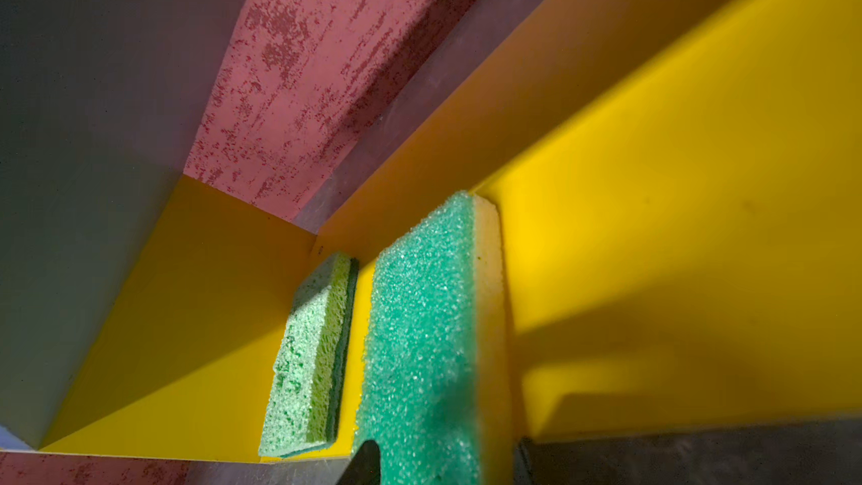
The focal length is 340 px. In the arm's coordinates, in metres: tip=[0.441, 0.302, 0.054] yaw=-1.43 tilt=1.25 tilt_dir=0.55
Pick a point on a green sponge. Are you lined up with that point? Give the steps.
Green sponge: pixel (307, 381)
Going straight down, the gripper lands at: (454, 460)
Error right in the image ≈ -0.114 m
Error up in the image ≈ 0.044 m
Image right, in the arm's axes = (cos(yaw), sin(yaw)) = (cos(-1.43), sin(-1.43)) = (0.140, -0.990)
Image up, in the arm's axes = (-sin(yaw), cos(yaw)) = (0.990, 0.140)
Move = error right × image right + error up × image up = -0.114 × (0.140, -0.990) + 0.044 × (0.990, 0.140) = (0.028, 0.119) m
New position = tip + move = (0.441, 0.302) + (0.028, 0.119) = (0.469, 0.421) m
Distance to move = √(0.028² + 0.119²) = 0.122 m
Lined up (within 0.02 m)? 0.122 ≥ 0.02, so no
